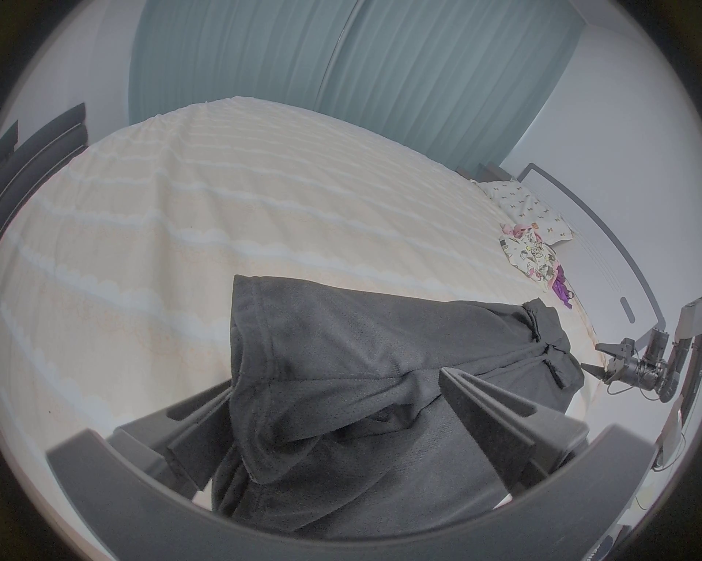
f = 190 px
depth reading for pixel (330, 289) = 14.0cm.
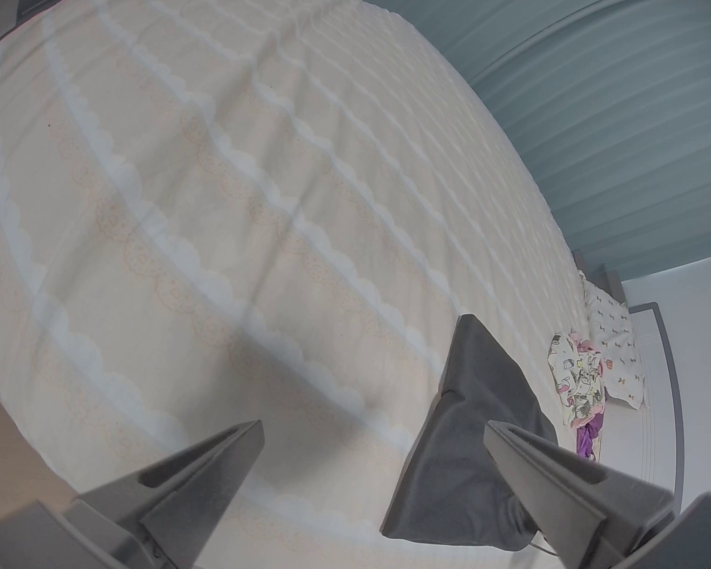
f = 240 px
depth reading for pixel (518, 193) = 60.5cm.
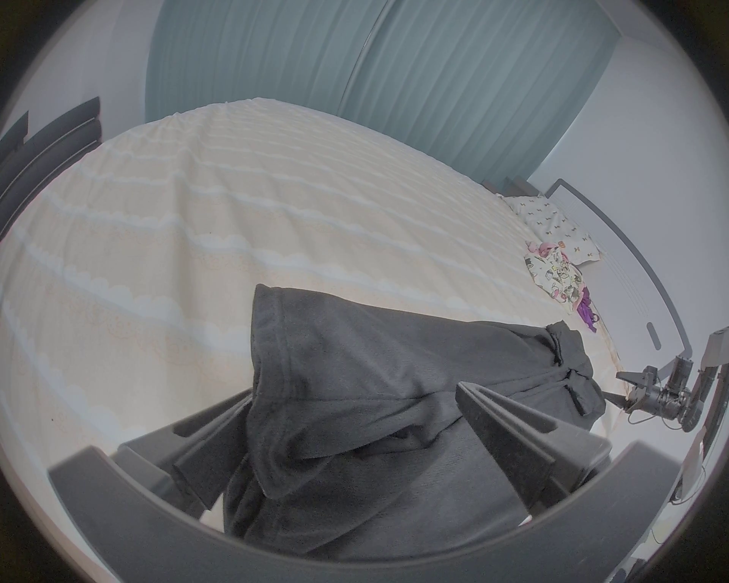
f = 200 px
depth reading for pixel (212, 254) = 12.9cm.
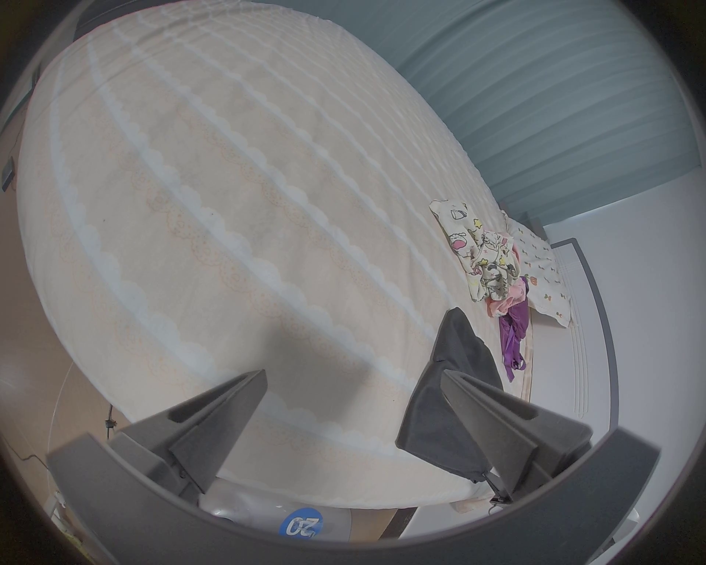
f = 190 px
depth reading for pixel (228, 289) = 11.9cm.
